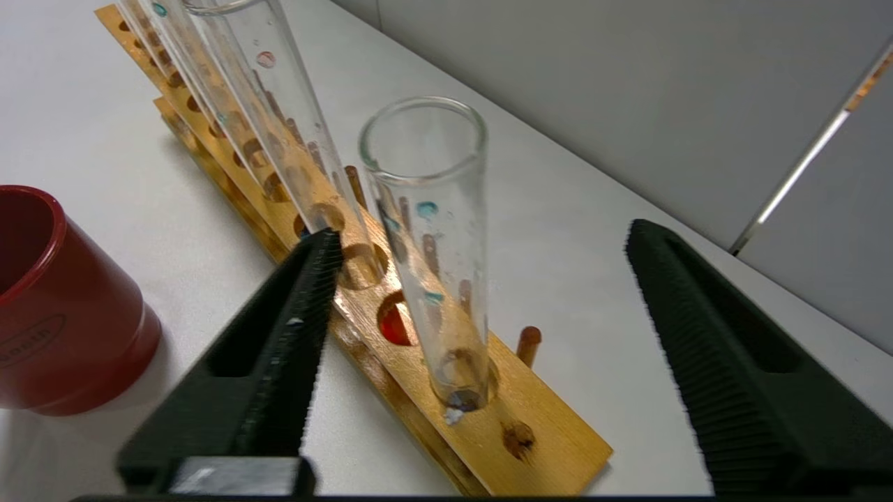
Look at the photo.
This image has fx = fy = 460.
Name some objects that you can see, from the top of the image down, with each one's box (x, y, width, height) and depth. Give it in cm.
- clear glass test tube: [182, 0, 201, 289], 9.5 cm
- clear glass test tube: [140, 0, 147, 201], 15.3 cm
- wooden test tube rack: [96, 5, 517, 491], 13.6 cm
- red plastic cup: [0, 185, 161, 231], 19.5 cm

